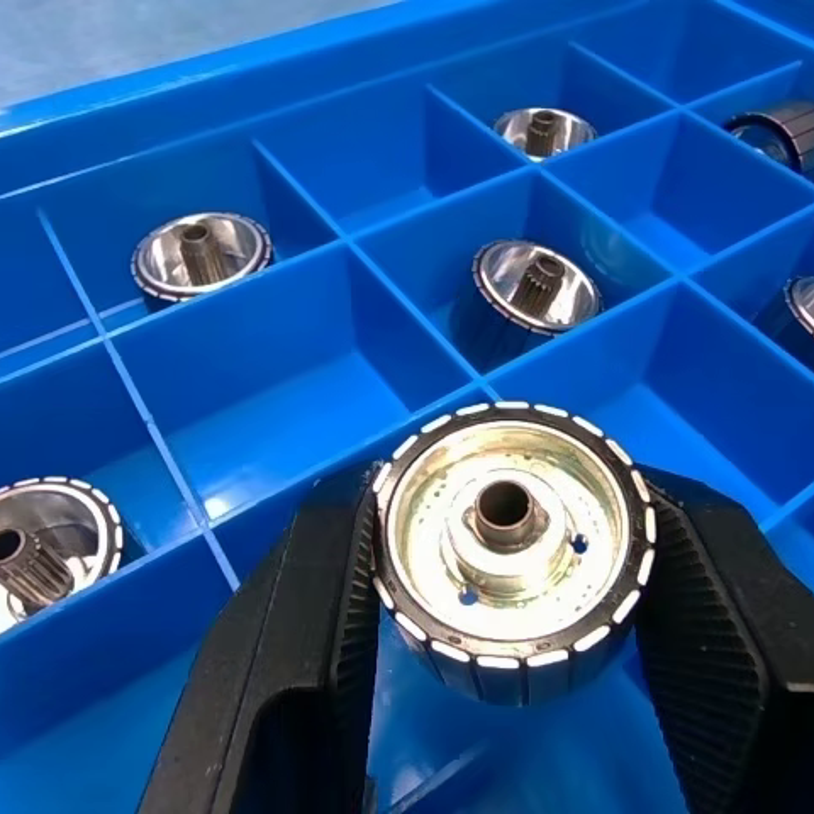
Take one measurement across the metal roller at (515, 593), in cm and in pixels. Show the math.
Actual span ~ 3.9 cm
Opposite edges: (512, 402), (518, 704)
Apparent span = sqrt((518 - 512)**2 + (704 - 402)**2) = 302 px
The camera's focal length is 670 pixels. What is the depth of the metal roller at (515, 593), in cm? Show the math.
Depth = focal length * actual span / apparent span = 670 * 3.9 / 302 = 8.7 cm
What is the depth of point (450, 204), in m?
0.166
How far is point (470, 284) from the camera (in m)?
0.167
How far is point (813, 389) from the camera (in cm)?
13.5
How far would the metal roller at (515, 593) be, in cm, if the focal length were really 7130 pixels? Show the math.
Depth = focal length * actual span / apparent span = 7130 * 3.9 / 302 = 92.1 cm
